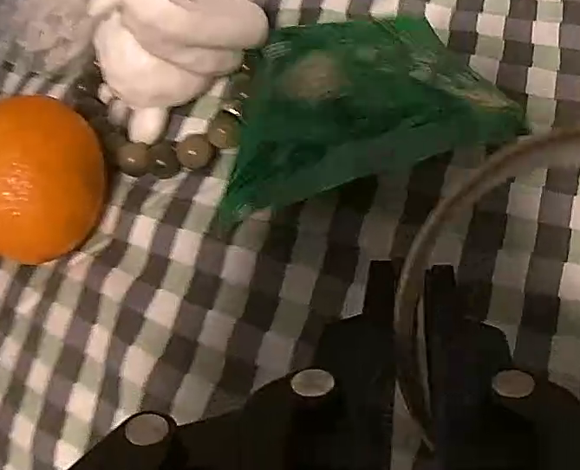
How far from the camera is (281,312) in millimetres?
148

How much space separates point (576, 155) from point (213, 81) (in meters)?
0.118

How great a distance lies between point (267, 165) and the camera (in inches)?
5.04

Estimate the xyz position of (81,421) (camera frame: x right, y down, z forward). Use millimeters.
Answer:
(-67, 59, 151)

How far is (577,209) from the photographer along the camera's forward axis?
0.132 meters

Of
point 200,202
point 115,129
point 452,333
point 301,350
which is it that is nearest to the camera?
point 452,333

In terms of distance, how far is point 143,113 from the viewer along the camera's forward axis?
18.0 centimetres

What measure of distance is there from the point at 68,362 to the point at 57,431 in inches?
0.91

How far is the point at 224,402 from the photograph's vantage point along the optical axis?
0.467 ft

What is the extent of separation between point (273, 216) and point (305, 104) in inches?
1.70

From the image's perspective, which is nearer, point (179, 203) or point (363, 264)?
point (363, 264)

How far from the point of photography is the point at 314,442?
0.078 m

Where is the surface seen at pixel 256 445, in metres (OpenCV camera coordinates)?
(-0.006, 0.030, 0.073)

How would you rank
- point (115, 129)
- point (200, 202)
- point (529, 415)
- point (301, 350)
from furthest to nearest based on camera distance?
point (115, 129) > point (200, 202) > point (301, 350) > point (529, 415)

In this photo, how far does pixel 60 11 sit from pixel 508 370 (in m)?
0.200

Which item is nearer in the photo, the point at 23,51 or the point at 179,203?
the point at 179,203

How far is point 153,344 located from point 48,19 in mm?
136

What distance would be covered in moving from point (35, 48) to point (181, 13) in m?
0.101

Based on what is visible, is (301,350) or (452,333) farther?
(301,350)

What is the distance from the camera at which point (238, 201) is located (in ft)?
0.435

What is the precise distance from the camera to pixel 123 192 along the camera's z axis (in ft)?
0.585

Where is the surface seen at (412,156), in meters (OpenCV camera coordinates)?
(0.028, -0.018, 0.121)

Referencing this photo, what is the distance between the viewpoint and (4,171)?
0.486 feet
